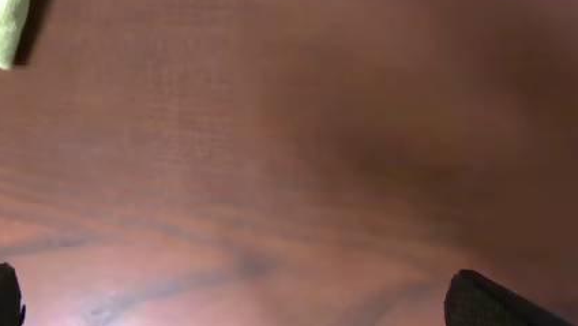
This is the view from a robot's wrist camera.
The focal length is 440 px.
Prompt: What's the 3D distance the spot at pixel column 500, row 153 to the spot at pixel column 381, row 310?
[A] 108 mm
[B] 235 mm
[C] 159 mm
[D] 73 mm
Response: [A] 108 mm

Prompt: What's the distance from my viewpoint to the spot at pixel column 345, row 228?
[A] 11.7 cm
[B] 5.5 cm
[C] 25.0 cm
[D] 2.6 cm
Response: [C] 25.0 cm

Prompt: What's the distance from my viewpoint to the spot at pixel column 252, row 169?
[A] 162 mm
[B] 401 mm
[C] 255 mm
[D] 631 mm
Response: [C] 255 mm

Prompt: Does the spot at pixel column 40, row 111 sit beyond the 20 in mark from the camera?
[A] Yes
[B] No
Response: [B] No

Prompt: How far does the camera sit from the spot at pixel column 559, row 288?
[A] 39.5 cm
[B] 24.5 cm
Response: [B] 24.5 cm

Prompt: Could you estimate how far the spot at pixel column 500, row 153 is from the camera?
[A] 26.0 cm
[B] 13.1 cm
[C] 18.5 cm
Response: [A] 26.0 cm

